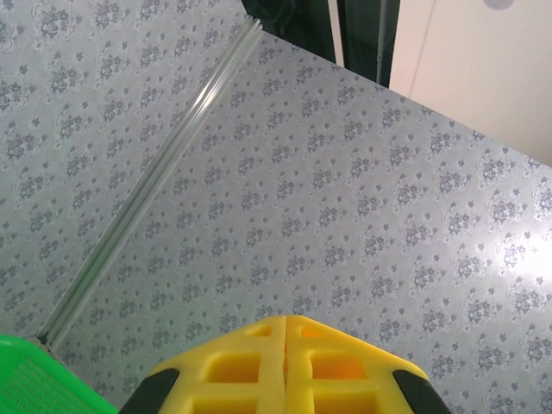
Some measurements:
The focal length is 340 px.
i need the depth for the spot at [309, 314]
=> It's 72.7cm away.
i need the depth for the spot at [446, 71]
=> It's 239.7cm away.
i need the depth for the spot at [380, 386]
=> It's 5.8cm away.
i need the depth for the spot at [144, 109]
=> It's 73.0cm away.
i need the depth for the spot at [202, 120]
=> It's 85.1cm away.
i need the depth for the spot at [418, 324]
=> It's 67.5cm away.
